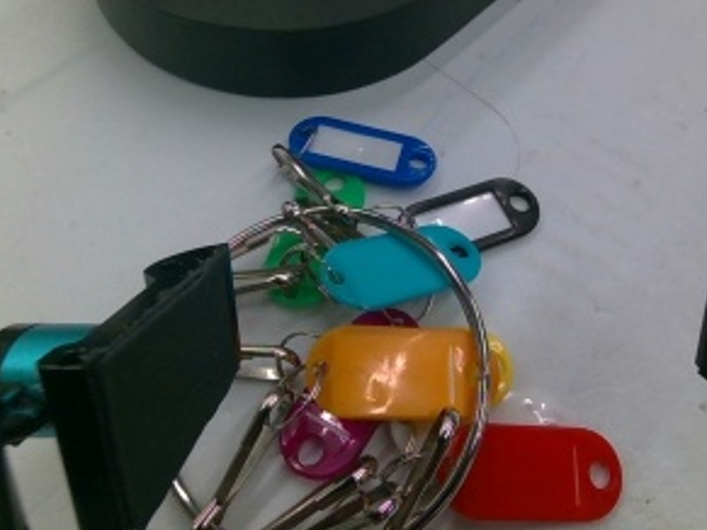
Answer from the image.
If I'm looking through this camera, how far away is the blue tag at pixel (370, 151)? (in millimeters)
174 mm
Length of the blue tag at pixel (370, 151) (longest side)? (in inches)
1.9 in
